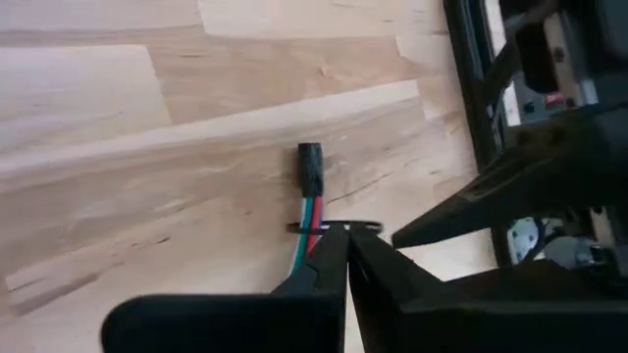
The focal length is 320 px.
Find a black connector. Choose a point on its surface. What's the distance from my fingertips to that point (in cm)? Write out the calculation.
Where the fingertips would meet: pixel (347, 233), depth ≈ 10.9 cm
Black connector: pixel (310, 150), depth ≈ 21.6 cm
Forward = object depth − fingertip depth = 21.6 − 10.9 = 10.7 cm
Right of the fingertips ≈ -1.4 cm
Down from the fingertips ≈ -3.8 cm
Straight-line distance = √(forward² + right² + down²) = √(10.7² + (-1.4)² + (-3.8)²) = 11.4 cm
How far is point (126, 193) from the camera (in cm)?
15.4
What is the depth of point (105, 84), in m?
0.150
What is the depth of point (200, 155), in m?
0.179
